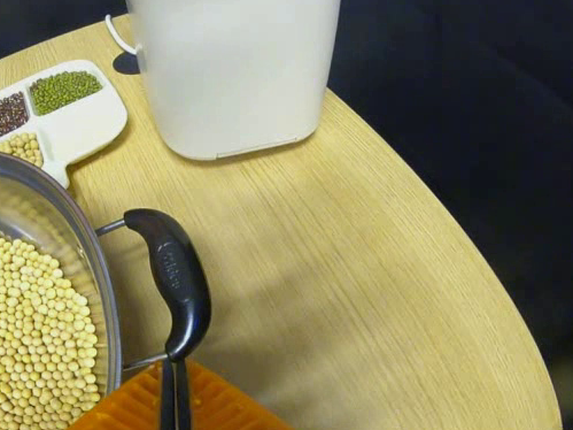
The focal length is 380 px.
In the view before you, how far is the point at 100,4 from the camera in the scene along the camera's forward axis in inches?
16.65

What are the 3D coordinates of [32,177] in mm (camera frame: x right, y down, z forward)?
(-134, -23, 163)

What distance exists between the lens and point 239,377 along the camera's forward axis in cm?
18.0

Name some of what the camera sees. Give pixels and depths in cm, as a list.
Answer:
- wooden table (373, 290): 21.7 cm
- white toaster (223, 37): 16.5 cm

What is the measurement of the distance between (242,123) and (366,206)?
0.10 meters

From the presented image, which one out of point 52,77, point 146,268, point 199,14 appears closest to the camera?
point 199,14

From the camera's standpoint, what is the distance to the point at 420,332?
0.672 feet

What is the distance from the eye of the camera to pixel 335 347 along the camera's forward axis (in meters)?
0.20

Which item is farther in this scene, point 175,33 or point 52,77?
point 52,77

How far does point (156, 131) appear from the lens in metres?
0.27

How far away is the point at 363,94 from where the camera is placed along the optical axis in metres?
0.70

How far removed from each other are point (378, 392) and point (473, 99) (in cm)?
56.2

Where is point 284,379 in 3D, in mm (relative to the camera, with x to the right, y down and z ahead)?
(5, 99, 182)

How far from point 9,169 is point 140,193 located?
93 mm

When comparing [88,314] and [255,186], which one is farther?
[255,186]

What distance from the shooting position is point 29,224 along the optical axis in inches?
7.52

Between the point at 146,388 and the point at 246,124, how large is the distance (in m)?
0.18

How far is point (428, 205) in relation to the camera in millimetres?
256
